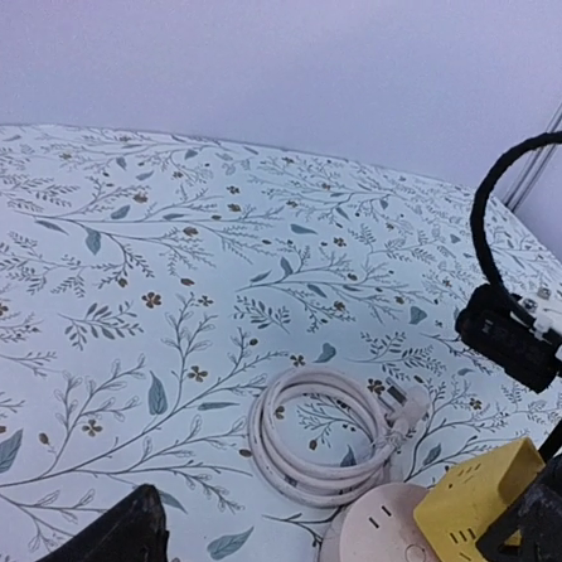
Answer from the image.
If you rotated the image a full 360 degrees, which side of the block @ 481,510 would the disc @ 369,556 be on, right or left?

Left.

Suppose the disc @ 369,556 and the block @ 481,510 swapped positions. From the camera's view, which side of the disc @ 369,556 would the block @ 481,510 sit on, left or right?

Left.

